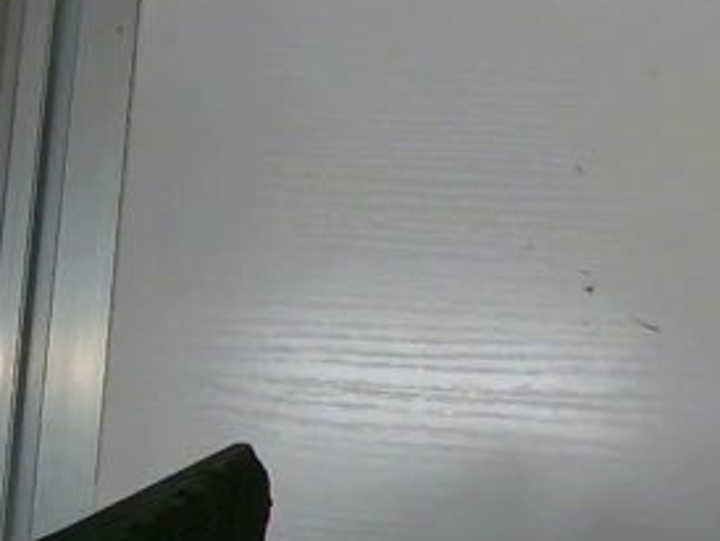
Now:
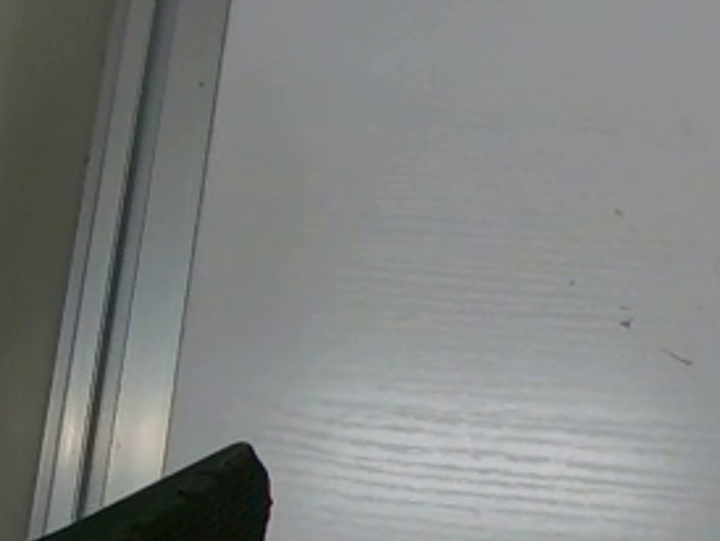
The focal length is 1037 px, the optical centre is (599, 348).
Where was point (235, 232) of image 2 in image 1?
[164, 195]
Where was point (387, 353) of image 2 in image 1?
[335, 324]
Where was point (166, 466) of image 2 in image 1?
[102, 450]
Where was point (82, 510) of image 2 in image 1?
[14, 499]
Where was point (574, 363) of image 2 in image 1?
[535, 331]
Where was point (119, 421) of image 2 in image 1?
[48, 403]
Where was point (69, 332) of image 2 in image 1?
out of view
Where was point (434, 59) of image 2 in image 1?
out of view
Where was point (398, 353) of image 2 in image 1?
[347, 324]
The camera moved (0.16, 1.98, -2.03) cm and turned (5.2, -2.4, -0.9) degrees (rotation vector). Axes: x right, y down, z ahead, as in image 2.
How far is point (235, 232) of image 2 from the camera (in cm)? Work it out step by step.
Same point in image 1: (164, 195)
Lens distortion: small
Corrected for the turn = (164, 195) rotated by (-5.2, 2.4, 0.9) degrees = (220, 286)
Parallax in y = 286 - 232 = 54 px
Pixels from centre = 286 - 348 = -62 px
Depth = (focal length × move down - pixels from centre × move ahead) / parallax = (1037 × 1.98 - (-62) × (-2.03)) / 54 = (2053.26 - 125.86) / 54 = 1927.4 / 54 = 35.7 cm
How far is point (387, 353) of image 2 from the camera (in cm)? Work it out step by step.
Same point in image 1: (335, 324)
Lens distortion: small
Corrected for the turn = (335, 324) rotated by (-5.2, 2.4, 0.9) degrees = (380, 414)
Parallax in y = 414 - 353 = 61 px
Pixels from centre = 414 - 348 = 66 px
Depth = (focal length × move down - pixels from centre × move ahead) / parallax = (1037 × 1.98 - 66 × (-2.03)) / 61 = (2053.26 - (-133.98)) / 61 = 2187.24 / 61 = 35.9 cm
